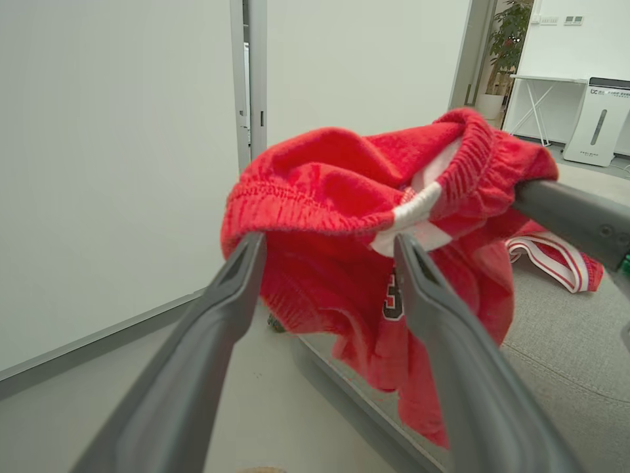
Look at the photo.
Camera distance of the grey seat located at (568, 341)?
34.2 cm
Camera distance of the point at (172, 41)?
56.8 cm
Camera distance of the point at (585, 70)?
294.3 cm
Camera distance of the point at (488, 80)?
433.3 cm
